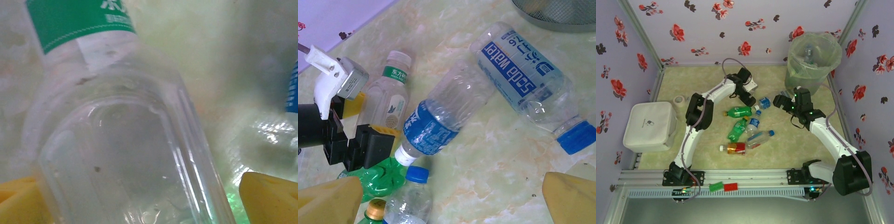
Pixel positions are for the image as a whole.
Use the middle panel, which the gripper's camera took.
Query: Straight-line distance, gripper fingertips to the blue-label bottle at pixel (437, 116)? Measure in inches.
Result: 5.1 in from the fingertips.
